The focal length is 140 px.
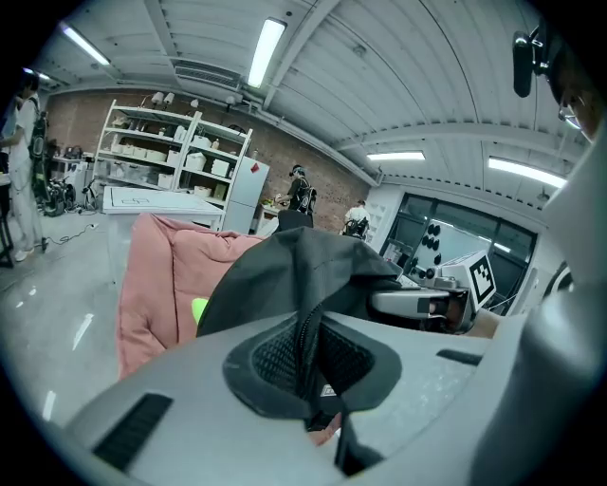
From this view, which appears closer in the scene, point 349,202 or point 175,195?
point 175,195

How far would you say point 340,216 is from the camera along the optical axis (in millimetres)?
4569

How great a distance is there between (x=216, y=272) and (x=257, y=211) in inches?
121.21

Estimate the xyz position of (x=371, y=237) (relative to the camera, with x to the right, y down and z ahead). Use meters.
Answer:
(1.999, -0.158, 4.069)

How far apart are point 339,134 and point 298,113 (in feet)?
3.574

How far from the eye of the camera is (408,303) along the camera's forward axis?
0.129 metres

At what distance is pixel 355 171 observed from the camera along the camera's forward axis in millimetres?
3809

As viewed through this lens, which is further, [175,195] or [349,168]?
[349,168]

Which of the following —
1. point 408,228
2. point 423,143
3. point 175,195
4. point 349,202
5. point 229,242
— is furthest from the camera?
point 349,202

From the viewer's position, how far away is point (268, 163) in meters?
3.154

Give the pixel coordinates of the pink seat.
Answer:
(156, 285)

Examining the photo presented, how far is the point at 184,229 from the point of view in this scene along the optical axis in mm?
411

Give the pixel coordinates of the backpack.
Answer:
[293, 271]

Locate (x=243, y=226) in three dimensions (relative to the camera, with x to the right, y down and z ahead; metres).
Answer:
(-1.290, -0.351, 2.872)

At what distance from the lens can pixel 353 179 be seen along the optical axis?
4.315 metres

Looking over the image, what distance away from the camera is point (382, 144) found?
2575mm

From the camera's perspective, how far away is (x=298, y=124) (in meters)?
3.101

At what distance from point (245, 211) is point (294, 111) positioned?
2521 millimetres

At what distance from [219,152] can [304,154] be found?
2.137 metres
